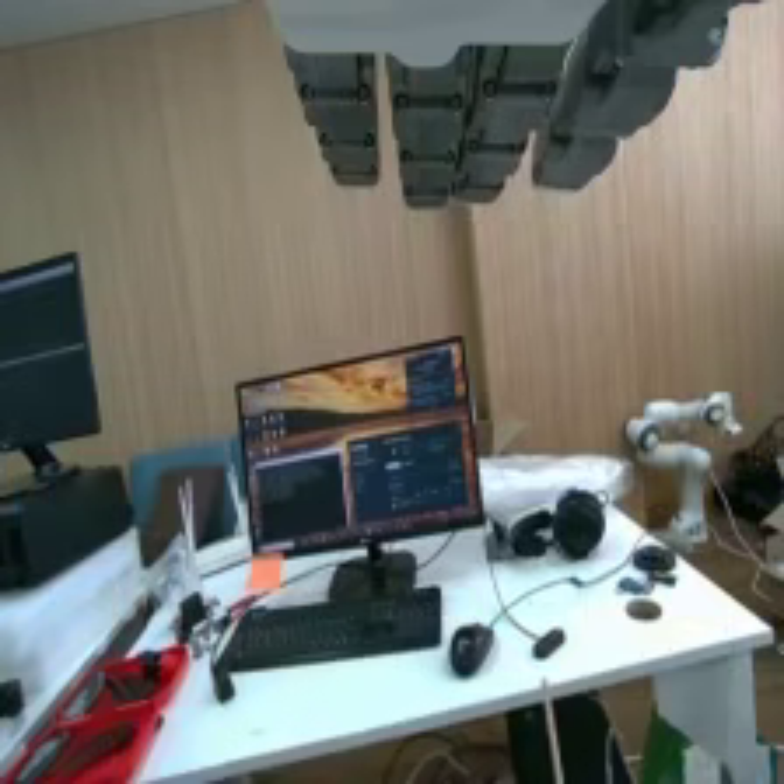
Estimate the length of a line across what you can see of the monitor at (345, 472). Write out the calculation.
Real size: about 51.1 cm
Edge pixels: (249, 482), (475, 460)
Size in pixels = sqrt((475 - 249)^2 + (482 - 460)^2) = 227 px
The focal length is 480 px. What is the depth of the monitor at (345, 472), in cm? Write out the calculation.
Distance = focal length * real size / size in pixels = 480 * 51.1 / 227 = 108.1 cm
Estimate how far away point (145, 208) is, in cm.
251.9
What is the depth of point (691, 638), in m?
0.75
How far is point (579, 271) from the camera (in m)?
2.47
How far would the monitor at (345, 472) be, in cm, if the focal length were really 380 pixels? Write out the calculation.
Distance = focal length * real size / size in pixels = 380 * 51.1 / 227 = 85.5 cm
